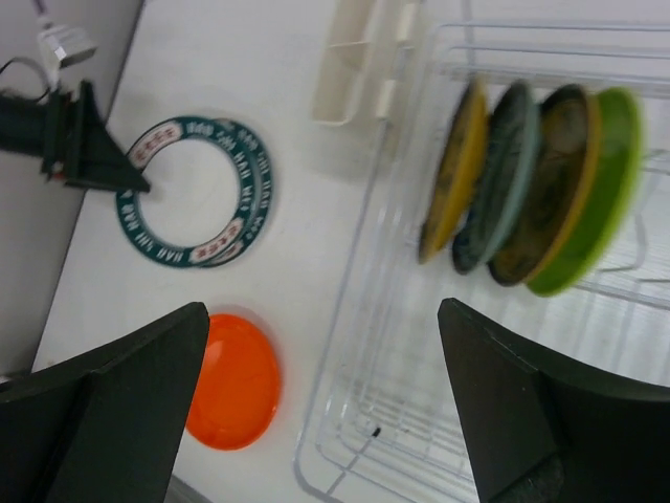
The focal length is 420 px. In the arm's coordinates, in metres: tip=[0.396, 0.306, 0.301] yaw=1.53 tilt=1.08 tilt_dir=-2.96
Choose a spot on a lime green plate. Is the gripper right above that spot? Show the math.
Lime green plate: pixel (620, 161)
Going straight down, the gripper lands at: (440, 316)
Gap right in the picture ≈ 0.125 m
Gap up in the picture ≈ 0.079 m
Picture right, in the arm's axes = (cos(yaw), sin(yaw)) = (cos(1.53), sin(1.53)) = (0.041, 0.999)
Picture up, in the arm's axes = (-sin(yaw), cos(yaw)) = (-0.999, 0.041)
Move = gap right × picture right + gap up × picture up = 0.125 × (0.041, 0.999) + 0.079 × (-0.999, 0.041) = (-0.074, 0.128) m
Target = tip + move = (0.396, 0.306) + (-0.074, 0.128) = (0.322, 0.434) m
Length of the move = √((-0.074)² + 0.128²) = 0.148 m
Lined up (within 0.02 m)? 0.148 ≥ 0.02, so no
